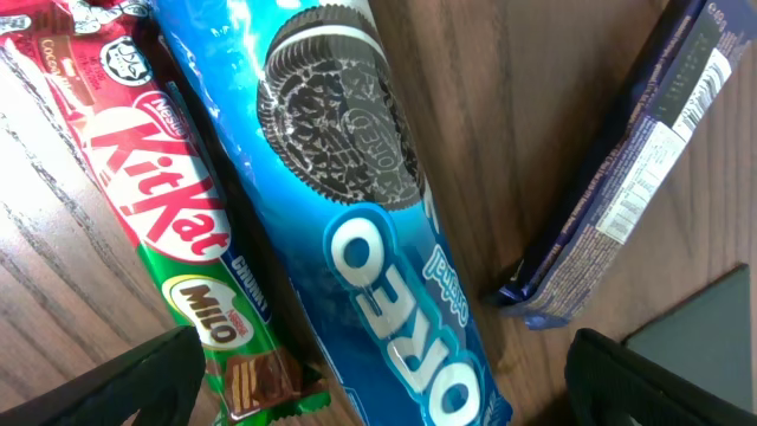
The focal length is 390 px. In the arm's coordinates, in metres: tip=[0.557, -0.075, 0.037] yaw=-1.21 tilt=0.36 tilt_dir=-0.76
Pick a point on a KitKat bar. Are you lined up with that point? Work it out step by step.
KitKat bar: at (66, 39)
Spot straight below the gripper: (373, 339)
Gap right in the picture ≈ -0.060 m
Gap up in the picture ≈ 0.071 m
Picture right, in the arm's axes = (cos(yaw), sin(yaw)) = (cos(-1.21), sin(-1.21)) = (0.353, -0.936)
Picture up, in the arm's axes = (-sin(yaw), cos(yaw)) = (0.936, 0.353)
Move = gap right * picture right + gap up * picture up = -0.060 * (0.353, -0.936) + 0.071 * (0.936, 0.353) = (0.045, 0.081) m
Target = tip + move = (0.557, -0.075) + (0.045, 0.081) = (0.602, 0.006) m
Distance to move = sqrt(0.045^2 + 0.081^2) = 0.093 m
Lined up (within 0.02 m)? 0.093 >= 0.02, so no
